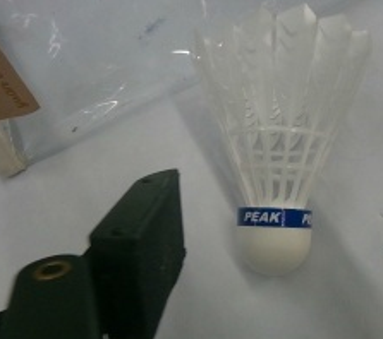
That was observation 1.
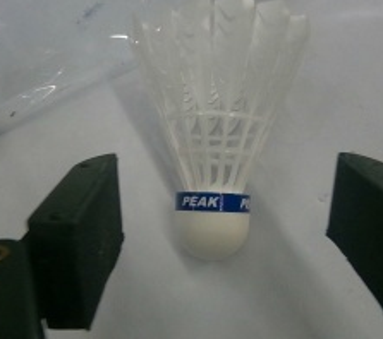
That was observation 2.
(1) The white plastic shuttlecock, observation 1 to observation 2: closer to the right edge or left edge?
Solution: Left edge
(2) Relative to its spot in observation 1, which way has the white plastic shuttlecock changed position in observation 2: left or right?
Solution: Left
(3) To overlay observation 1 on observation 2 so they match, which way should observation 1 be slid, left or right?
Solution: Left
